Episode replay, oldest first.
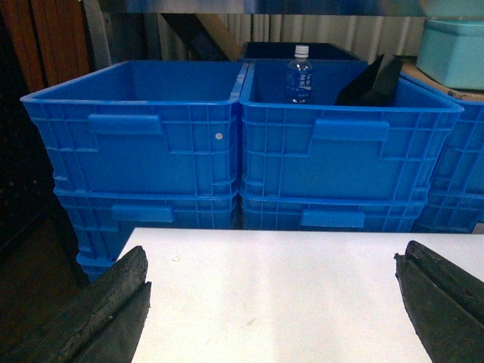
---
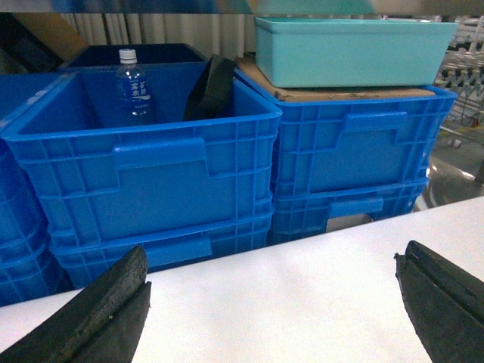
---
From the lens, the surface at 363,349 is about 33.7 centimetres away.
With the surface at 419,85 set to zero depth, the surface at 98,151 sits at -20.9 centimetres.
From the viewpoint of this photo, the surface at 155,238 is 41.4 centimetres away.
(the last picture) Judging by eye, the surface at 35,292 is 40.6 centimetres from the camera.
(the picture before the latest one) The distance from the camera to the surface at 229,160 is 47.5 centimetres.
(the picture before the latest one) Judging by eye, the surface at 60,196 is 51.6 centimetres from the camera.
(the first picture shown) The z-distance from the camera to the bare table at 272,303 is 38.7 centimetres.
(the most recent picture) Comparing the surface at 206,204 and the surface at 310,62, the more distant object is the surface at 310,62.
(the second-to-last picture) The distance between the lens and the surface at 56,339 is 6.6 centimetres.
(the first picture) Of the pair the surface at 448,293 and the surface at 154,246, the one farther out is the surface at 154,246.
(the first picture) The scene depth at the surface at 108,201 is 50.8 centimetres.
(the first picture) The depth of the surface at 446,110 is 42.3 centimetres.
